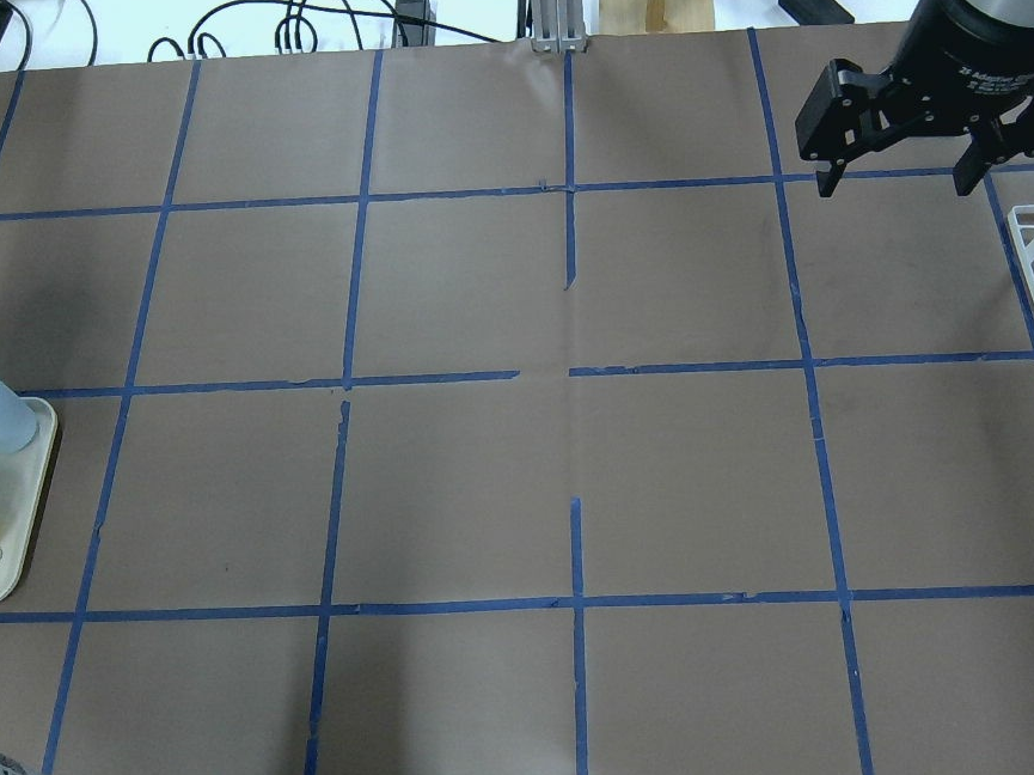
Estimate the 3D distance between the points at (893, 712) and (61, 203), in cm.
106.9
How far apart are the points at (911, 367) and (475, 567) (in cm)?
48.9
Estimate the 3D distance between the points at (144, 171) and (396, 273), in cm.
36.6
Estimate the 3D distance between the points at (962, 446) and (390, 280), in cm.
62.8
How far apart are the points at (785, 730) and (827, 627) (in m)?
0.100
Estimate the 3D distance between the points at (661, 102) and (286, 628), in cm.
73.6
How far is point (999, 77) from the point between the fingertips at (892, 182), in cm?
14.7
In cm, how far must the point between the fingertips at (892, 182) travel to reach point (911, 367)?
35.4
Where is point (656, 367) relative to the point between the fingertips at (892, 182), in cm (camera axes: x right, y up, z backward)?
-12.0, -11.8, -31.6
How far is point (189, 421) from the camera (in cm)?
88.3
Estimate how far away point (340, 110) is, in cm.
104.9
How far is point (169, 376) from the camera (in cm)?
90.9
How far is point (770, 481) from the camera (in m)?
0.826
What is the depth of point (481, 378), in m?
0.883
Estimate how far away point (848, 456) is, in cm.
83.2
